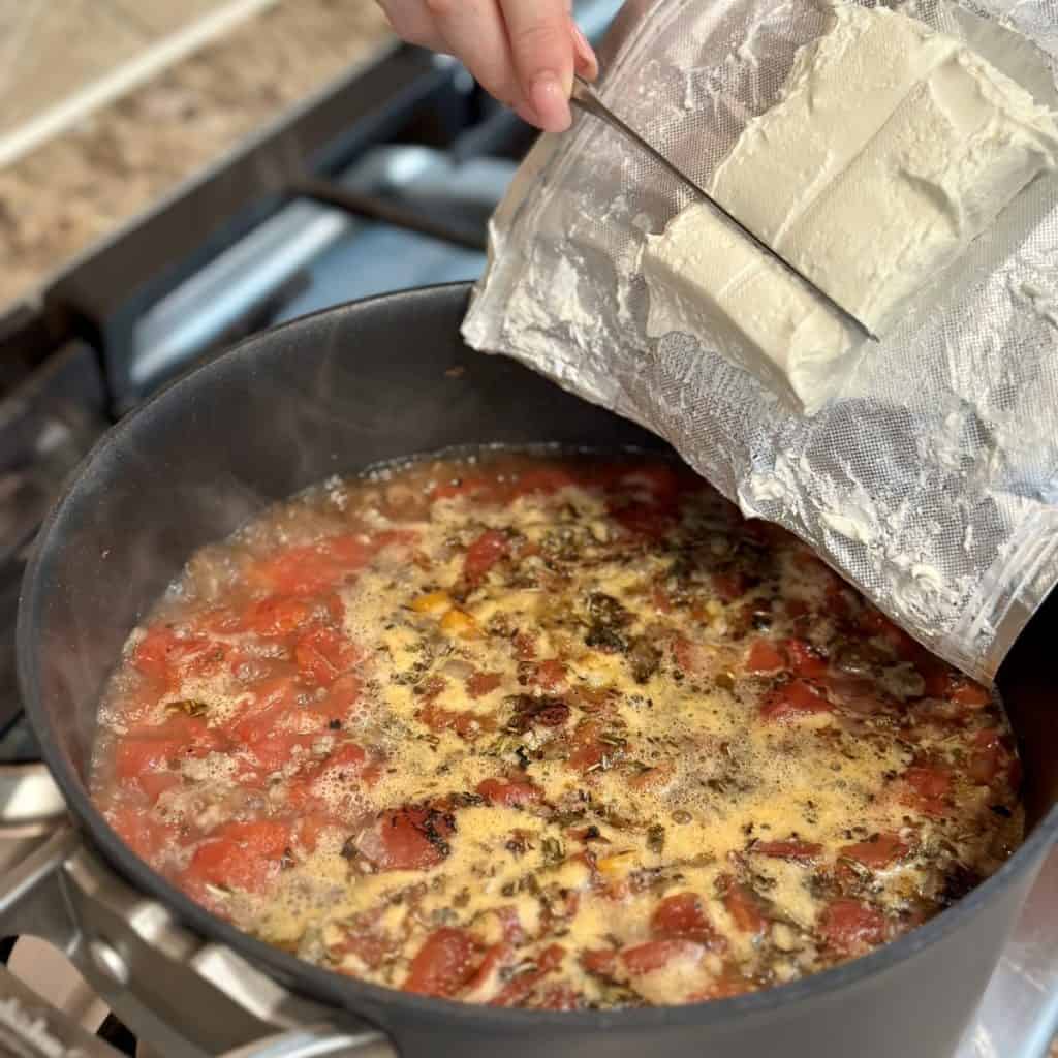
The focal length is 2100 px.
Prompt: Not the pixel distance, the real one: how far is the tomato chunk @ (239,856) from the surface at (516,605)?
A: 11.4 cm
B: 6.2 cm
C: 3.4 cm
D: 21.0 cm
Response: A: 11.4 cm

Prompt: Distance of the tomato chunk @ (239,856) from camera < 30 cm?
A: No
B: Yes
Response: A: No

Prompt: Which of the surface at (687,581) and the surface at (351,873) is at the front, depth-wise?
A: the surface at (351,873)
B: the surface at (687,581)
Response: A: the surface at (351,873)

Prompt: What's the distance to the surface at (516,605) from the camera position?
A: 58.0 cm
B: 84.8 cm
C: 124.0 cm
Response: A: 58.0 cm

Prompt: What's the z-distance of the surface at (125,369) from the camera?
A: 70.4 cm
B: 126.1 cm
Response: A: 70.4 cm

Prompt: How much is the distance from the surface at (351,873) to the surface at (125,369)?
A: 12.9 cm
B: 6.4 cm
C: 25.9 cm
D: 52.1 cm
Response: C: 25.9 cm

